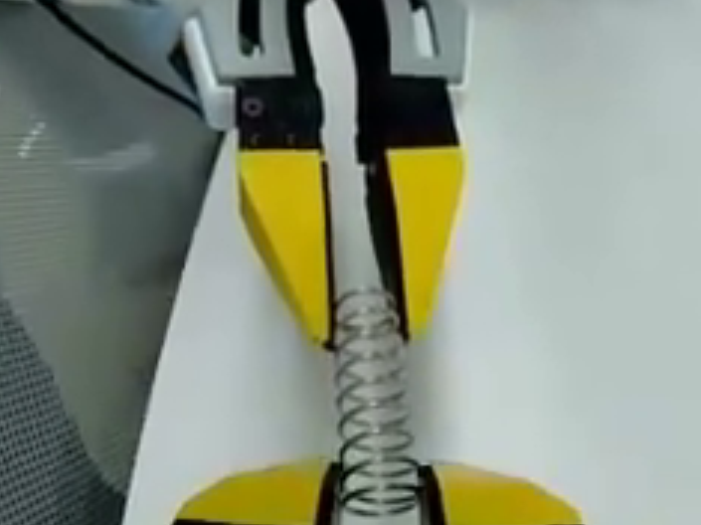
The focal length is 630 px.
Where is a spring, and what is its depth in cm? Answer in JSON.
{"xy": [380, 484], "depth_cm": 11.5}
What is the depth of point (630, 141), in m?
0.359
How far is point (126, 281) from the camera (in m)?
0.313
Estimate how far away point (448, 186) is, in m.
0.158
